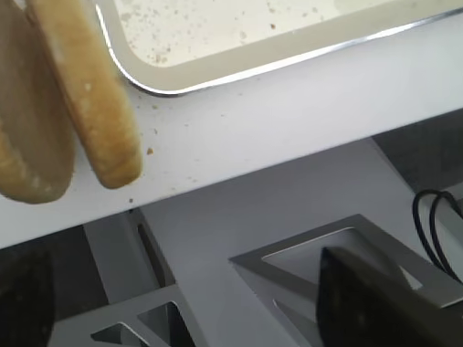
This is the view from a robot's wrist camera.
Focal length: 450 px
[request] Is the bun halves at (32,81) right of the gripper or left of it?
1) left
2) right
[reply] 1
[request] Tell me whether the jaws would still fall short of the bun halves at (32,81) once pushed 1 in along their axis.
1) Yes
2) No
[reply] 1
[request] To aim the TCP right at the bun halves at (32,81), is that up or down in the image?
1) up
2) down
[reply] 1
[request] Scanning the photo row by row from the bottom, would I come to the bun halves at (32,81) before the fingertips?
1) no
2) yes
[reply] 1
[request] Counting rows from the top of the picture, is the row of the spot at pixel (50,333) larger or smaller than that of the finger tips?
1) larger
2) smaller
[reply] 1
